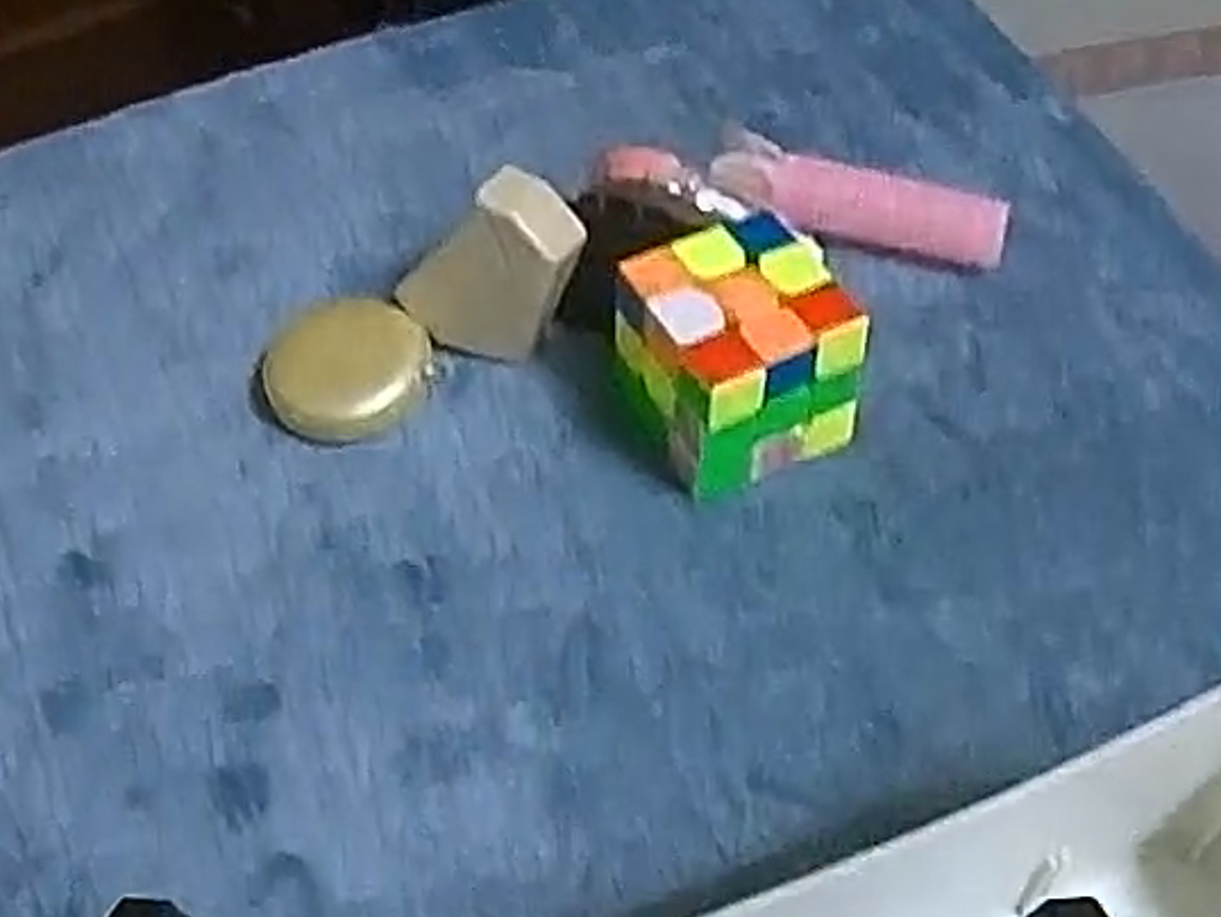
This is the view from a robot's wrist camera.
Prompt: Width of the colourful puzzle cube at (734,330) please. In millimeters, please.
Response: Approximately 73 millimeters

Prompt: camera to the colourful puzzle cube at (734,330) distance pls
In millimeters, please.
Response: Approximately 365 millimeters

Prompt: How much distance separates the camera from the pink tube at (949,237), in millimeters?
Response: Approximately 437 millimeters

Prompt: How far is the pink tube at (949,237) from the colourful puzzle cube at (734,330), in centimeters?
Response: Approximately 11.6 centimeters

